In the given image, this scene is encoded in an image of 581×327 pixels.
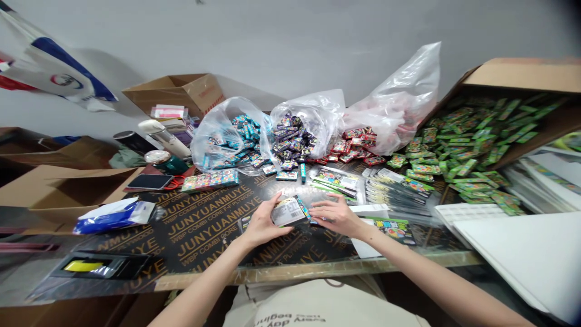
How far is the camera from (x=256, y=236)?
0.971 feet

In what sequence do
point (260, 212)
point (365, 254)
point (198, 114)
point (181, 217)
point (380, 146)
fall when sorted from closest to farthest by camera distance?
point (260, 212), point (365, 254), point (181, 217), point (380, 146), point (198, 114)

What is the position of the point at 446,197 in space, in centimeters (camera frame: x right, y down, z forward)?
(55.2, 16.9, 51.3)

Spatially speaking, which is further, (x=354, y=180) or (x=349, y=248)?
(x=354, y=180)

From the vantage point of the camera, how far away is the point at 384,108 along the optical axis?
489 mm

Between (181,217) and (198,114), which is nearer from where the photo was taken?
(181,217)

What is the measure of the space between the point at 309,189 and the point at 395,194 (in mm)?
303

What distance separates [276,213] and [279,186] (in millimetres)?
195

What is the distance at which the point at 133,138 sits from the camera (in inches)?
21.57

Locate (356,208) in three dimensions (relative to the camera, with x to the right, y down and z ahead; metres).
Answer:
(0.198, 0.192, 0.449)

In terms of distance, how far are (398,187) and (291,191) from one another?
15.71 inches

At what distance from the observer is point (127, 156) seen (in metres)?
1.178

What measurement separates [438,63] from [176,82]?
53.36 inches

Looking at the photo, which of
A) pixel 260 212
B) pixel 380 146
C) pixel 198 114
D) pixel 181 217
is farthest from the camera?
pixel 198 114

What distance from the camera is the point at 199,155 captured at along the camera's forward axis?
60.8 centimetres

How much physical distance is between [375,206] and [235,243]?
405 mm

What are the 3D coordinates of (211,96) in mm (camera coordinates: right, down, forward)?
(-478, -509, 829)

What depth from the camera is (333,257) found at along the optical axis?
37.5cm

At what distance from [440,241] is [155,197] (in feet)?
3.163

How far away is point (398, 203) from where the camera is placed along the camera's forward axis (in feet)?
1.565

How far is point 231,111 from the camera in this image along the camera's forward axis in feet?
2.657

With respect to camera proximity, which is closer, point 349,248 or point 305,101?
point 349,248

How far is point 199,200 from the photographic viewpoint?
1.713 feet
